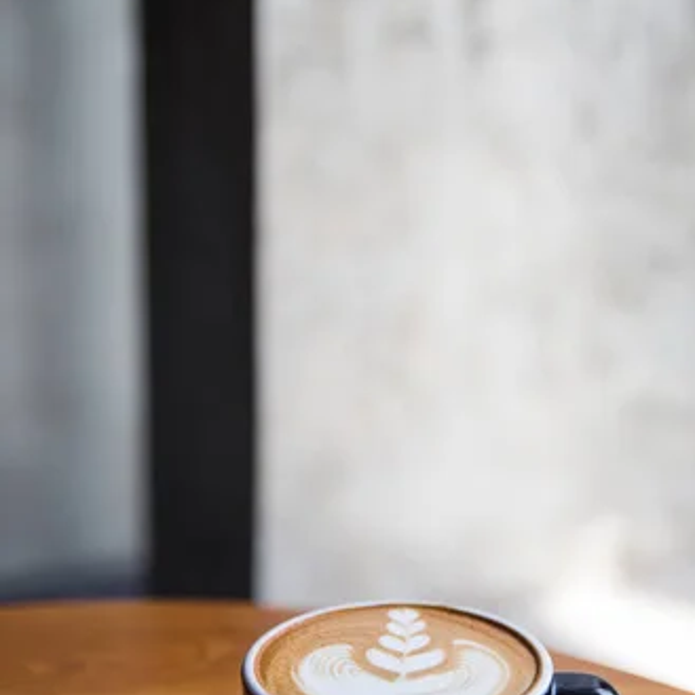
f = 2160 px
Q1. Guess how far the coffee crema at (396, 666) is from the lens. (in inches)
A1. 27.7 inches.

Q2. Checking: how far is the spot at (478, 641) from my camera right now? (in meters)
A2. 0.725 meters.

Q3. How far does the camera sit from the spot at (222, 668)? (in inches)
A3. 33.4 inches.

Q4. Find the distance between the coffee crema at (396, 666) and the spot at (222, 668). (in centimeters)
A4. 16.3 centimeters.

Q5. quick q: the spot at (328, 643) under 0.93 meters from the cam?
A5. Yes.

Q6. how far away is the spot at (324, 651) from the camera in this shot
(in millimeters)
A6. 712 millimeters.

